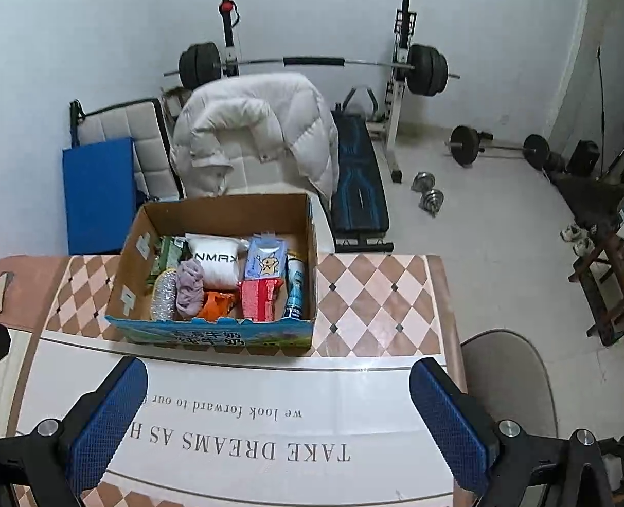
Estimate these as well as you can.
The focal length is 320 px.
How far back from the lens is the point at 344,129, in meters?
1.90 m
Need depth of the point at 175,5 from the camera. Use meters.
1.35 m
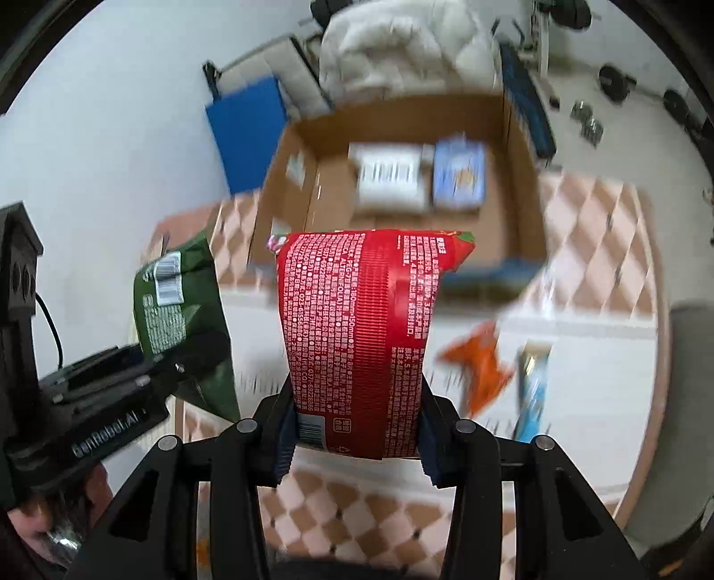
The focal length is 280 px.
How far back from the lens is the point at 151,169, in meters?
0.62 m
Need depth of the point at 130,308 from the camera. Use meters.
0.63 m
